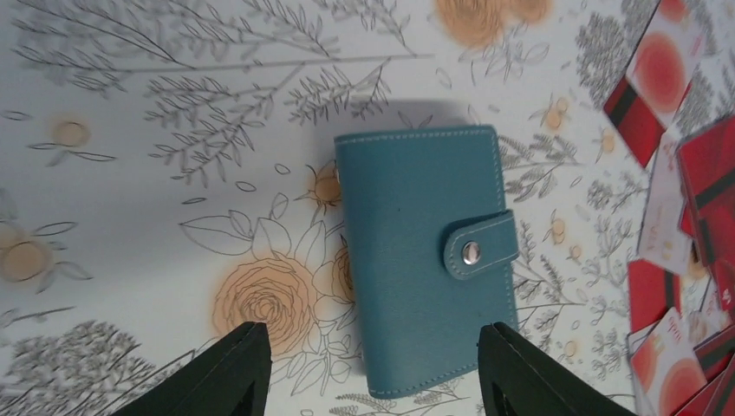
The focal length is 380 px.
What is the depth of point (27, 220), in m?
0.116
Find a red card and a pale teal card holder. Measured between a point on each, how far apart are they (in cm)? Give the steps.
Red card: pixel (654, 283), depth ≈ 24.2 cm
Pale teal card holder: pixel (430, 223), depth ≈ 15.1 cm
Difference in the image plane ≈ 16.8 cm
Depth difference = 24.2 − 15.1 = 9.1 cm
Distance = √(difference in the image plane² + depth difference²) = √(16.8² + 9.1²) = 19.1 cm
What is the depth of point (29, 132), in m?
0.117
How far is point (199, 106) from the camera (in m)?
0.137
